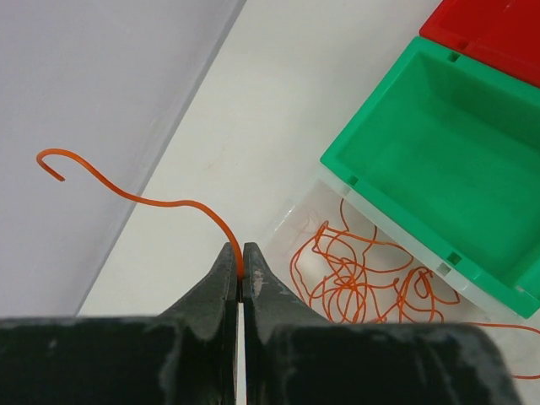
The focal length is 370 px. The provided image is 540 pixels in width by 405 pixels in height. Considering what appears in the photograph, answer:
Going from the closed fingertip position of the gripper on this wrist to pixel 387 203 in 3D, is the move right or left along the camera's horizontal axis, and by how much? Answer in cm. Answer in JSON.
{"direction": "right", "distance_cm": 9.7}

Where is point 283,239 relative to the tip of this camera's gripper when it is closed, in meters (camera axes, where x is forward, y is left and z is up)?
(0.247, -0.026, -0.021)

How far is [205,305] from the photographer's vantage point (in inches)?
3.24

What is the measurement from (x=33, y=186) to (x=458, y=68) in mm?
453

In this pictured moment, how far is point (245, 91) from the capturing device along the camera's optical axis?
45.7cm

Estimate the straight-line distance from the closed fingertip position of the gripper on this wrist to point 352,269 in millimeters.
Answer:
226

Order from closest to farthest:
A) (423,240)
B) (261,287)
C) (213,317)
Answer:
(213,317) < (261,287) < (423,240)

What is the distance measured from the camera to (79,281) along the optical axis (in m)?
0.54

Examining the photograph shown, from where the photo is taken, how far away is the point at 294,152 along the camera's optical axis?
40.9 cm

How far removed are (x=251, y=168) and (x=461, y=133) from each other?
0.22 meters

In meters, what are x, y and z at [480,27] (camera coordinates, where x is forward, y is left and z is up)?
(0.321, -0.179, 0.149)

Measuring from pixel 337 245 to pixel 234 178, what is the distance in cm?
15.4

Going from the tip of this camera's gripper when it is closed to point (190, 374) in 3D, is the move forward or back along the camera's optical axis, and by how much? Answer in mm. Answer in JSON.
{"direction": "back", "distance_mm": 109}

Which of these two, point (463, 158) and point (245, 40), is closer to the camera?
point (463, 158)

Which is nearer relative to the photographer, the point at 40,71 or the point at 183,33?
the point at 40,71

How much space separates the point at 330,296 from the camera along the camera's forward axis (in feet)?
1.17

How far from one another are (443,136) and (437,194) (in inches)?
2.09

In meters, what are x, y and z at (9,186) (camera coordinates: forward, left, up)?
(0.398, 0.300, 0.019)

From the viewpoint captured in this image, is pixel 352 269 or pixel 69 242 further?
pixel 69 242

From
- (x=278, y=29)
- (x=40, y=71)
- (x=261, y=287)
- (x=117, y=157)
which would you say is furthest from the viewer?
(x=117, y=157)

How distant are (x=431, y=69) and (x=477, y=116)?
6.1 cm

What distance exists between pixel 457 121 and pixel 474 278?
154 mm

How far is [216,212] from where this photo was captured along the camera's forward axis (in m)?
0.45

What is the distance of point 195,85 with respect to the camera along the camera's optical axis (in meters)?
0.51

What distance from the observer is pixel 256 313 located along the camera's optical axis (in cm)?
7.9

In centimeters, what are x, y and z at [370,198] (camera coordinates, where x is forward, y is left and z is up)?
(28.0, -7.5, 0.3)

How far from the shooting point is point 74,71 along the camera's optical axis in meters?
0.39
